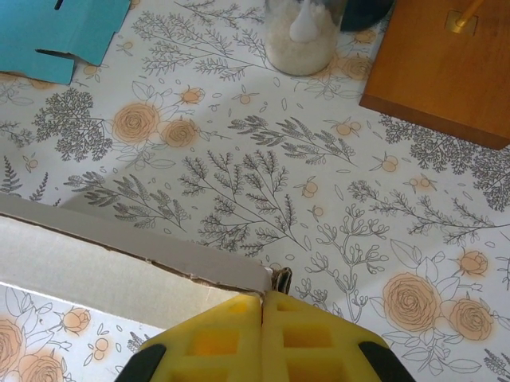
which way does the paper box at (142, 276) move in the image to get to the teal carton at (45, 33), up or down?
Answer: Up.
Sideways direction to move the gripper away from the paper box at (142, 276)?
Answer: Right.
Reply with right or left: which side of the paper box at (142, 276) is the jar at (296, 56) on in the image?
Answer: Right.
